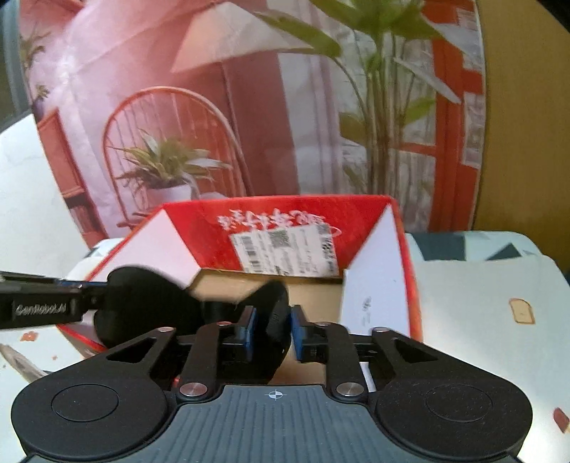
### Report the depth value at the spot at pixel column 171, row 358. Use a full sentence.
In this image, the depth of the spot at pixel column 171, row 358 is roughly 76 mm.

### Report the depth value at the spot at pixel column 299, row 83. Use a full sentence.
In this image, the depth of the spot at pixel column 299, row 83 is roughly 423 mm.

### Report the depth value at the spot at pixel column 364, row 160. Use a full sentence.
In this image, the depth of the spot at pixel column 364, row 160 is roughly 485 mm.

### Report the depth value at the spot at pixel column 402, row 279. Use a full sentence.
In this image, the depth of the spot at pixel column 402, row 279 is roughly 178 mm.

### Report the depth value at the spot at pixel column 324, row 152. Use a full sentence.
In this image, the depth of the spot at pixel column 324, row 152 is roughly 499 mm.

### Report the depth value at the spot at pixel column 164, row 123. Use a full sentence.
In this image, the depth of the spot at pixel column 164, row 123 is roughly 523 mm.

